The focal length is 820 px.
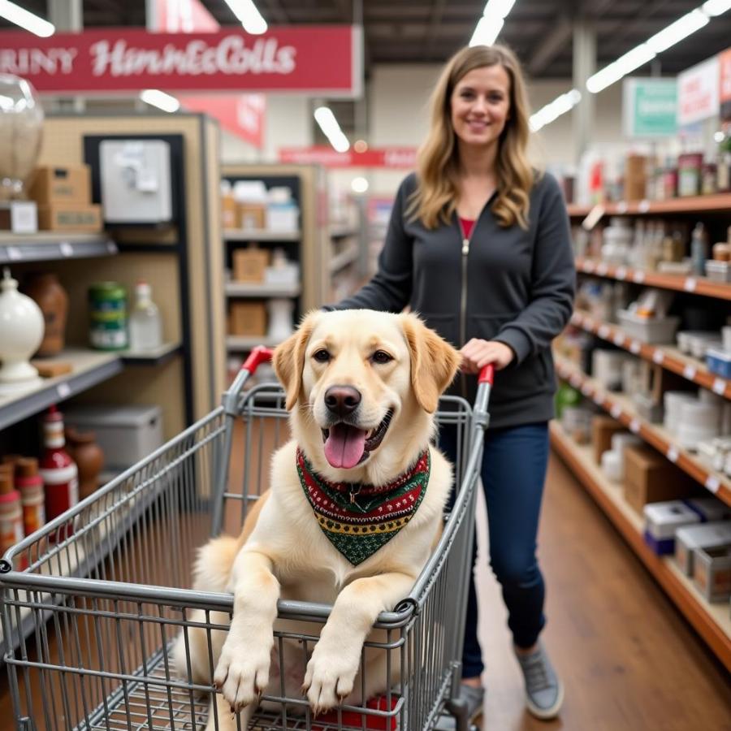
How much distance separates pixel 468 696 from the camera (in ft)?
8.21

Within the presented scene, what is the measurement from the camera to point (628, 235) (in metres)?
4.94

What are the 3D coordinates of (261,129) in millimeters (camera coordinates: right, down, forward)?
(-1484, -3355, 11633)

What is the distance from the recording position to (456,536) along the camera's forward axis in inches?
71.1

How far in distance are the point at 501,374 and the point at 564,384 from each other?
13.2ft

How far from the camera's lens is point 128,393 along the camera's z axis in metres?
4.50

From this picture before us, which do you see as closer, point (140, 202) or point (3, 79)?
point (3, 79)

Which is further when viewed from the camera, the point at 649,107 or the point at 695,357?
the point at 649,107

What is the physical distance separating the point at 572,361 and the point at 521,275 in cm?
411

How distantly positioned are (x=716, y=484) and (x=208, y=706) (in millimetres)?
2080

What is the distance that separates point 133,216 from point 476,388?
97.2 inches

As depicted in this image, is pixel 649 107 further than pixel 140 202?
Yes

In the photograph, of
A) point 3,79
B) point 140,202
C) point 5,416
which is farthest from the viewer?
point 140,202

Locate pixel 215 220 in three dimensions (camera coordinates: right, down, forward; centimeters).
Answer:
(-83, -80, 453)

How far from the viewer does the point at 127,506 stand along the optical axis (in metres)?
2.11

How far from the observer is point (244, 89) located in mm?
5383

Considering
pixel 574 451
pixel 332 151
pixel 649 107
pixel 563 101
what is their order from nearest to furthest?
pixel 574 451, pixel 649 107, pixel 332 151, pixel 563 101

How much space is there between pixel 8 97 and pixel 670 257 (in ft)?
10.3

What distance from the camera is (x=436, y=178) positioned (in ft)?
7.87

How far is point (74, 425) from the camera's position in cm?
409

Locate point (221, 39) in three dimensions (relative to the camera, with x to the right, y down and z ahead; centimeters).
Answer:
(-93, -211, 529)

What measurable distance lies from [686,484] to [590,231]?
2.65 metres

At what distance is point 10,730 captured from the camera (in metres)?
2.51
